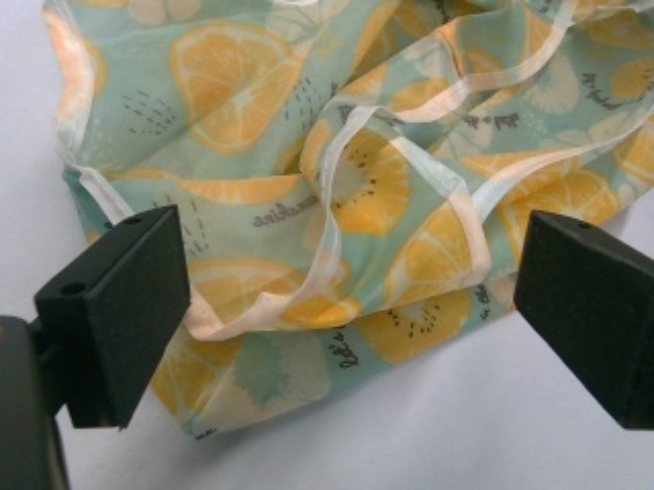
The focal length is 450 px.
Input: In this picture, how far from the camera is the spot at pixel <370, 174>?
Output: Approx. 13.6 cm
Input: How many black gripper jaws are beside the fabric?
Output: Two.
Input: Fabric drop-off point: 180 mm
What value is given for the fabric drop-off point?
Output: The fabric drop-off point is given as 180 mm.
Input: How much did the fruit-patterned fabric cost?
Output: Can't tell from the photo.
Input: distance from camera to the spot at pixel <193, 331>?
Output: Approx. 11.3 cm
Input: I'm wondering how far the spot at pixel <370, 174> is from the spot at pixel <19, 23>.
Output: Approx. 17.4 cm
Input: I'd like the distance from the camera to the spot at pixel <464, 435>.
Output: Approx. 14.7 cm
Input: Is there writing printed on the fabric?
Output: Yes, there are words printed on the fabric.
